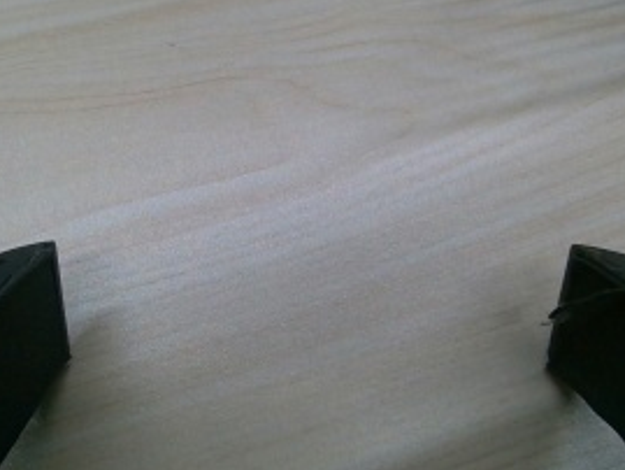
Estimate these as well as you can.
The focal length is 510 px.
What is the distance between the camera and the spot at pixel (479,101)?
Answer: 132 mm
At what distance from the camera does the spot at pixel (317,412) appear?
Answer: 96 mm
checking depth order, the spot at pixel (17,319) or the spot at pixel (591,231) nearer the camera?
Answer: the spot at pixel (17,319)
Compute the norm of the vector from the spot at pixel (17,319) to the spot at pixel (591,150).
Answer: 129 mm
